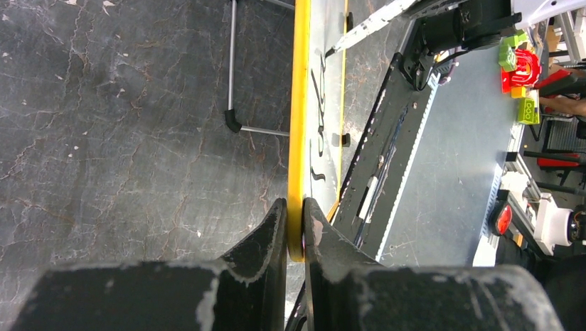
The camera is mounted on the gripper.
How far is the surface at (x=431, y=319) from me, looking through this camera in centimeters?
Answer: Approx. 3.1 centimetres.
How far is the surface at (x=567, y=146) from me, looking through this camera in centimeters?
Answer: Approx. 364.0 centimetres.
How far is the surface at (x=54, y=226) from me, looking through this camera in centimeters?
Answer: Approx. 24.4 centimetres.
How far is the surface at (x=64, y=102) from me, looking through this camera in centimeters?
Answer: Approx. 24.6 centimetres.
